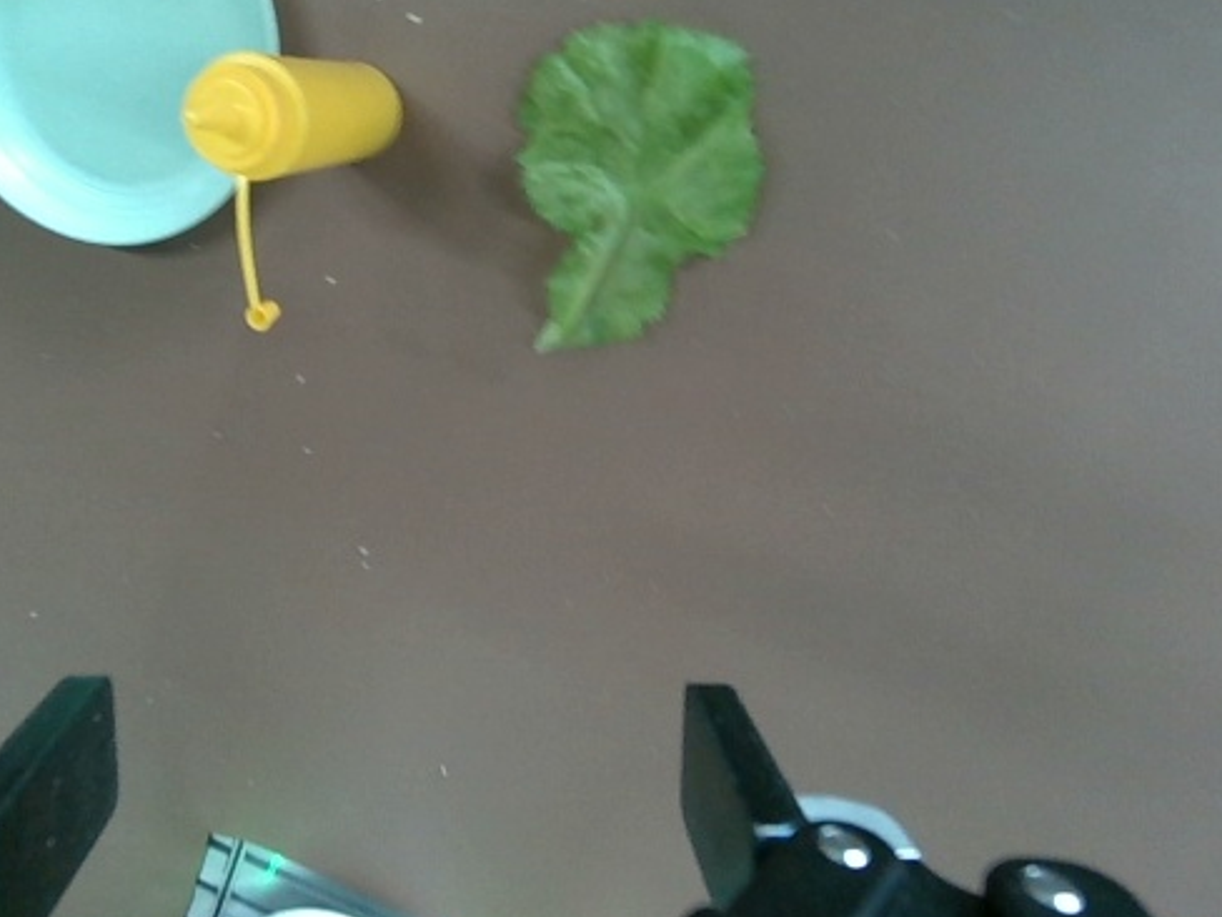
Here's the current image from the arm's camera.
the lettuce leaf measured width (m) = 0.11
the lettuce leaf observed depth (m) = 0.46
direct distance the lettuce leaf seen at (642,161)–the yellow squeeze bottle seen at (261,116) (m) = 0.20
